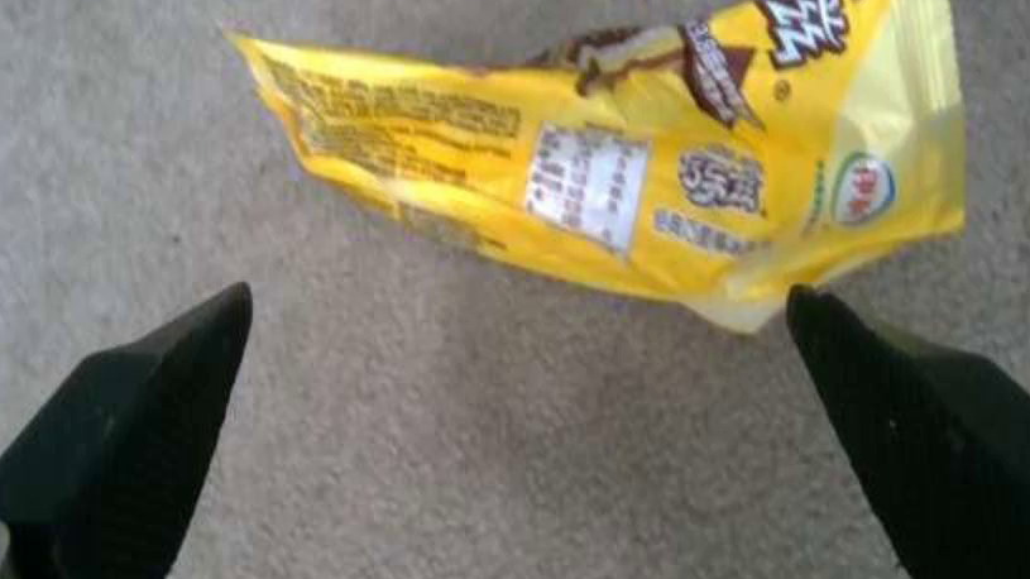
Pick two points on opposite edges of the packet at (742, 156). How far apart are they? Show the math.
Actual span ≈ 15.5 cm
Edges: (355, 197), (962, 133)
Span in pixels = √((962 − 355)² + (197 − 133)²) = 610 px
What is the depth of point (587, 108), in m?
0.163
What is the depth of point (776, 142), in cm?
16.8
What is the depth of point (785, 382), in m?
0.165
